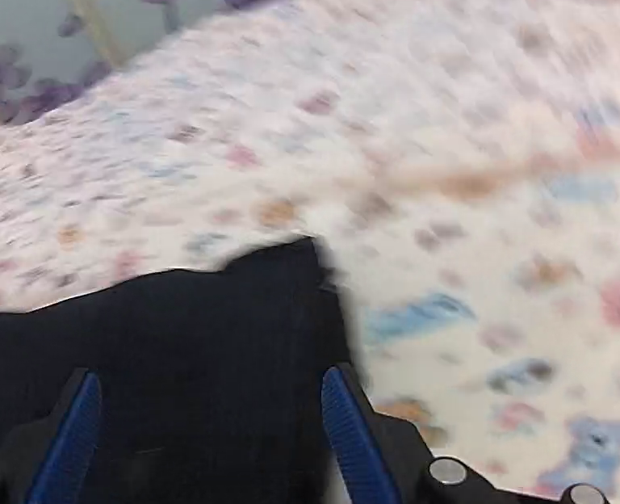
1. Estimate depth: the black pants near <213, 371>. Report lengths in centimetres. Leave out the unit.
20.8
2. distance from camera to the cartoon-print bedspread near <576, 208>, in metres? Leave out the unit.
0.248
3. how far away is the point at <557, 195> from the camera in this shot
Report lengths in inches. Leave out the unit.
10.3
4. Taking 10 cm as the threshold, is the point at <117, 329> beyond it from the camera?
Yep.
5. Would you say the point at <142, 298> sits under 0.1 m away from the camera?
Nope.
